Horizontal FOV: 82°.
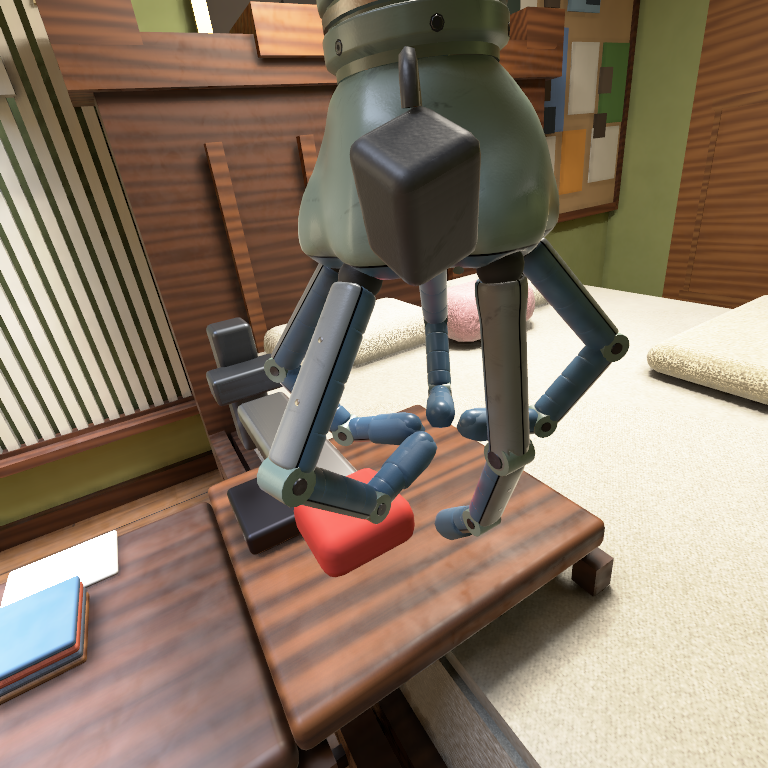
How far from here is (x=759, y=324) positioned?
115.1cm

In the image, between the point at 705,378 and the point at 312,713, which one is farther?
the point at 705,378

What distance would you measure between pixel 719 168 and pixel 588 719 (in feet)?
9.446

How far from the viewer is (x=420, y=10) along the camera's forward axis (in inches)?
4.62

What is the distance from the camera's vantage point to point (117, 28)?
46.89 inches

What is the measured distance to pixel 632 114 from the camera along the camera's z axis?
2734mm

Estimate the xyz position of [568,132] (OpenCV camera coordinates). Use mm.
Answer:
(1072, -1462, 2565)

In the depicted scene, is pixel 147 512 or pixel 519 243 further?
pixel 147 512

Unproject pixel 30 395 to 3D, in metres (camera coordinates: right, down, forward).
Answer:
(-1.321, 0.043, 1.649)

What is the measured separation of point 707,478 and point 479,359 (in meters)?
0.694

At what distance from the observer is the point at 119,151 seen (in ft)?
4.293

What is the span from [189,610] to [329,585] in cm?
18.2

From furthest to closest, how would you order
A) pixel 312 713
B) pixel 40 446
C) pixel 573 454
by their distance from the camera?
pixel 40 446, pixel 573 454, pixel 312 713

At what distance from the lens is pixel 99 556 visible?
2.108 ft

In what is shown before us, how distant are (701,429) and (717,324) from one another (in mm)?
430

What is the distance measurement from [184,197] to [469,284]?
0.987 m

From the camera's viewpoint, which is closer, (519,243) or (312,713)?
(519,243)

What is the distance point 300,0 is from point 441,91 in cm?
208.3

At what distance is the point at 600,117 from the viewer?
2.650 metres

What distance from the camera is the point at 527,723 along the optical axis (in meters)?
0.482

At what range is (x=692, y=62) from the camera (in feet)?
7.863

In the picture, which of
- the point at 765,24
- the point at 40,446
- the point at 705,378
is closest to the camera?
the point at 705,378

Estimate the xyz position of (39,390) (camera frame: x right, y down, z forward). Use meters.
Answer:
(-1.295, 0.024, 1.658)
